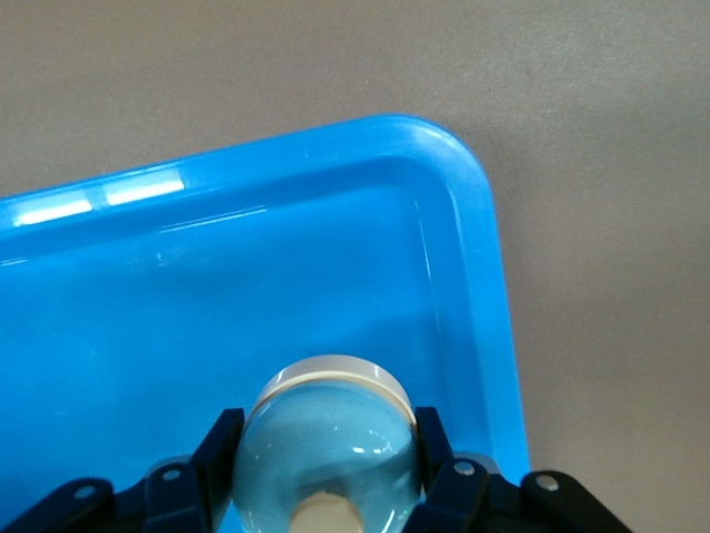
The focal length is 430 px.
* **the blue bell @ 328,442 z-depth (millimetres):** 117
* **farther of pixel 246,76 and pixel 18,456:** pixel 18,456
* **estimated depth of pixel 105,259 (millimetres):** 189
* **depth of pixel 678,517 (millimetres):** 207
